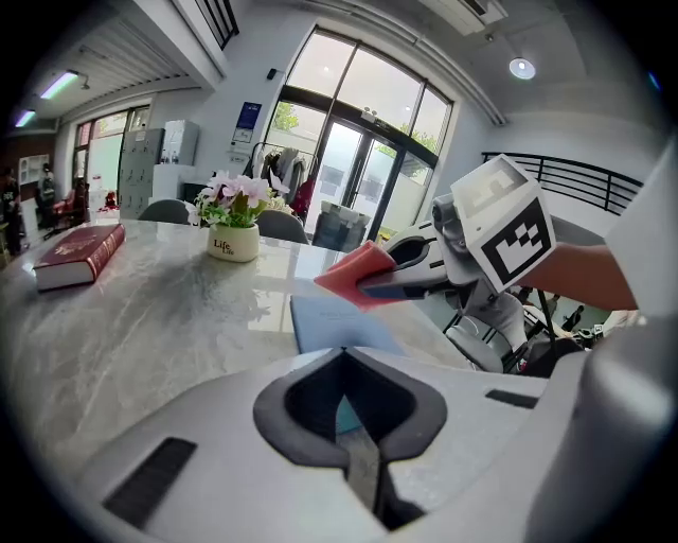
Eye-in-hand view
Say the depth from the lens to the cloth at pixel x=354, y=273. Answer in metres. 0.176
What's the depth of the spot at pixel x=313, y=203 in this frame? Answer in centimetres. 296.5
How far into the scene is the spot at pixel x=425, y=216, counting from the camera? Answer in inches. 128.6
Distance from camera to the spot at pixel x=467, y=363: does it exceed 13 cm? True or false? True
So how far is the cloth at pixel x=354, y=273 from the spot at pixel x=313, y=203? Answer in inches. 122.9
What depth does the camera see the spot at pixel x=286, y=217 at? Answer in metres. 0.732
